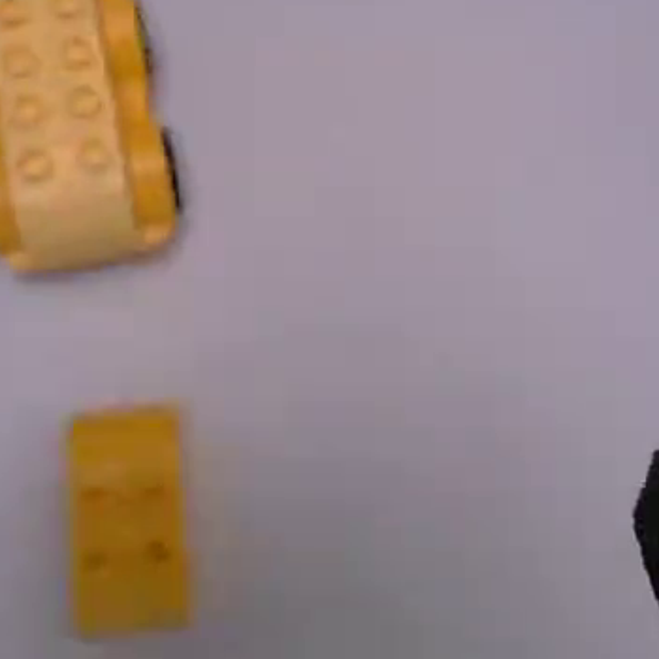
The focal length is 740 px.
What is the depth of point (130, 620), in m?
0.205
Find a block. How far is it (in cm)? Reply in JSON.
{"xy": [128, 522], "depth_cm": 20.8}
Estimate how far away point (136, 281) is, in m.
0.245
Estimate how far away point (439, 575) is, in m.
0.239
